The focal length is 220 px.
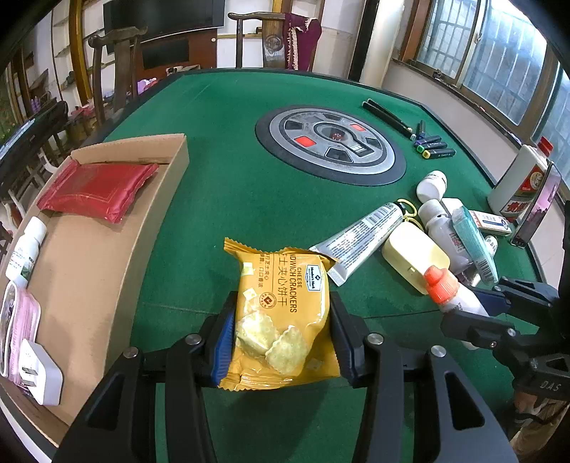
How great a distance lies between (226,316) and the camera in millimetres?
91

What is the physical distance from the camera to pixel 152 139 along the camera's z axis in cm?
19.1

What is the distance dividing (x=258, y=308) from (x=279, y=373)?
0.108 ft

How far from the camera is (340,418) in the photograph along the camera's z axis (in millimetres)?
104

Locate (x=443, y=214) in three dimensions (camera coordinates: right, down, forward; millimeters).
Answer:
(164, -26, 181)

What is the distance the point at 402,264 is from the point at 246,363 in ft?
0.463

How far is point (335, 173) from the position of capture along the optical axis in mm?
237

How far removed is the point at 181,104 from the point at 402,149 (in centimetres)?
41.6

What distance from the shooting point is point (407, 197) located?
23.4 centimetres

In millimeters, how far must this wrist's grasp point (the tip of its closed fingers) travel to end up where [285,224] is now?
75

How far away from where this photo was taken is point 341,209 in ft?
0.678

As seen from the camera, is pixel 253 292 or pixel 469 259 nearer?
pixel 253 292

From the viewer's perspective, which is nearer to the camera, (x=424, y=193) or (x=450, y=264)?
(x=450, y=264)

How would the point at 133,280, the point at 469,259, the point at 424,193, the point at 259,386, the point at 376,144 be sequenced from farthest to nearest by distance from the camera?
1. the point at 376,144
2. the point at 424,193
3. the point at 469,259
4. the point at 133,280
5. the point at 259,386

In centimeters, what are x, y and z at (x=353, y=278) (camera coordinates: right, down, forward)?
(5.5, 3.1, 16.5)

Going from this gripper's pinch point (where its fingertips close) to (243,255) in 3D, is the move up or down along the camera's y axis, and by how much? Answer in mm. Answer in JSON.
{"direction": "up", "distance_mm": 27}

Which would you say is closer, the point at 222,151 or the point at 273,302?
the point at 273,302

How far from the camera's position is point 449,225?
167 millimetres

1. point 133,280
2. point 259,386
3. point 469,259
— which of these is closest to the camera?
point 259,386

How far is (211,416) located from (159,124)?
0.391 metres

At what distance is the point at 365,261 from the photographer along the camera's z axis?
17.5 centimetres

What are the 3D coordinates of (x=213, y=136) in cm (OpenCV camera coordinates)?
(-9.6, -14.1, 26.4)

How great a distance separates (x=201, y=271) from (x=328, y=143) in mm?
230

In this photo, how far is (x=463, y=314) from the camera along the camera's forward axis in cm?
9.0

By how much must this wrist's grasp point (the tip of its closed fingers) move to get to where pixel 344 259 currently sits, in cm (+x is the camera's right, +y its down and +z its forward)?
(4.7, -1.9, 3.6)

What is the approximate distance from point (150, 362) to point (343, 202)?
0.205 m

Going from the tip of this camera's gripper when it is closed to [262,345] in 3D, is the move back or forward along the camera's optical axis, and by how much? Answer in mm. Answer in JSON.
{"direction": "back", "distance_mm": 41}
